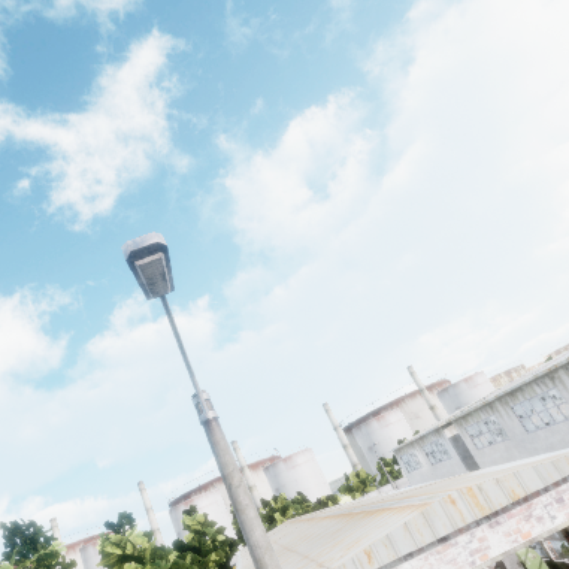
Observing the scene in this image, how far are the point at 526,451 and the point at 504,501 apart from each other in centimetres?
2783

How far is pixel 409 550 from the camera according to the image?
39.0 ft

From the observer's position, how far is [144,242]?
17.1ft

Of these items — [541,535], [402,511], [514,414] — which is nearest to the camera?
[541,535]

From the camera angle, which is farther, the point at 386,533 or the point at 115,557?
the point at 115,557

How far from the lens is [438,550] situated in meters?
12.2

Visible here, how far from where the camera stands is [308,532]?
24697mm

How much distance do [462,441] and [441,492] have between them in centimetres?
3630

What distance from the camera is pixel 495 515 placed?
12711 mm

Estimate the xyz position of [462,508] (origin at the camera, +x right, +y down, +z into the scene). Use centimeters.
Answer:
(441, 578, 1248)

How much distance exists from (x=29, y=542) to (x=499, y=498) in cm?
1181

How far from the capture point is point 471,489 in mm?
12724

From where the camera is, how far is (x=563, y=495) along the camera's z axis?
13126mm

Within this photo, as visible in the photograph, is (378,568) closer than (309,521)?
Yes

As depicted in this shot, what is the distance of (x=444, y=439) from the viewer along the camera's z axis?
48.0 metres

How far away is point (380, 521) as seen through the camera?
47.5ft

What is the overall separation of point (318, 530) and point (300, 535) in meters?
3.87

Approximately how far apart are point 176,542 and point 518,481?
140ft

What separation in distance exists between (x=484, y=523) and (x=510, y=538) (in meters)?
0.66

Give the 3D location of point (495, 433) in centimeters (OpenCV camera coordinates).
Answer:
(1854, 1379, 4507)

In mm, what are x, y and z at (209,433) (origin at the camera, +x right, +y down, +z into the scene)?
(-1091, 2137, 6526)

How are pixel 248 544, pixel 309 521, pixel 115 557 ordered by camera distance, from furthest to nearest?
pixel 309 521 → pixel 115 557 → pixel 248 544
